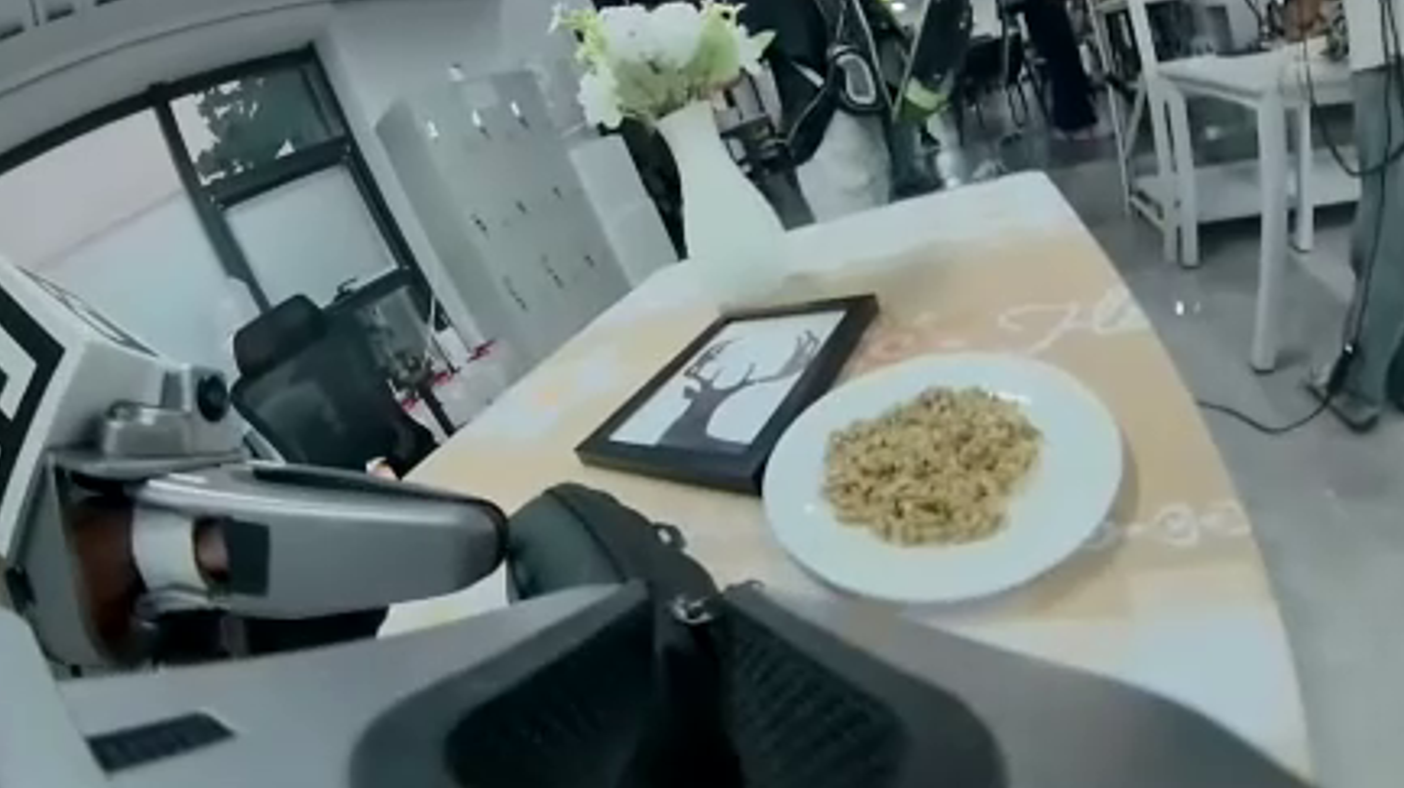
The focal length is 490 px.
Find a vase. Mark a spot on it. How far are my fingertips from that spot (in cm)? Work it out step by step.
Where the fingertips would meet: at (665, 578), depth ≈ 10.7 cm
Vase: at (734, 228), depth ≈ 46.1 cm
Ahead = object depth − fingertip depth = 46.1 − 10.7 = 35.4 cm
Right of the fingertips ≈ 4.4 cm
Down from the fingertips ≈ -16.8 cm
Distance = √(ahead² + right² + down²) = √(35.4² + 4.4² + (-16.8)²) = 39.4 cm
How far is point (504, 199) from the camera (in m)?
2.457
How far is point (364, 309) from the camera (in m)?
2.444
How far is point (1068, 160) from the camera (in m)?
2.100
